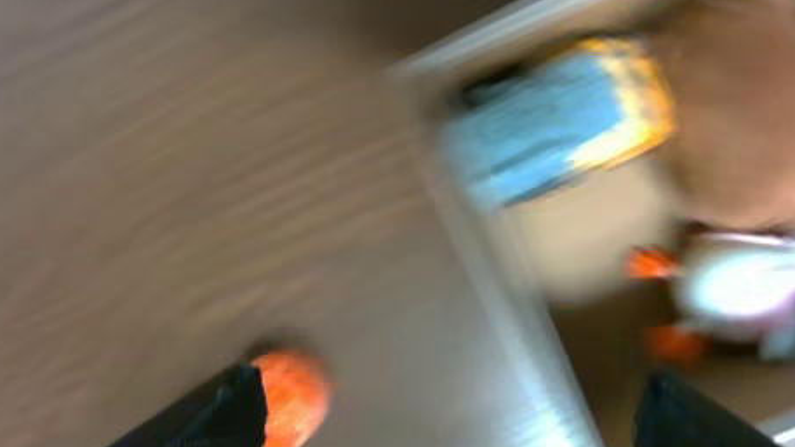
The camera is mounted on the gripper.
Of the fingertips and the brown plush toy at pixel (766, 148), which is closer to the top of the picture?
the brown plush toy at pixel (766, 148)
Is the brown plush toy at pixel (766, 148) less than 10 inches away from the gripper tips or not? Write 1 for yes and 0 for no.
1
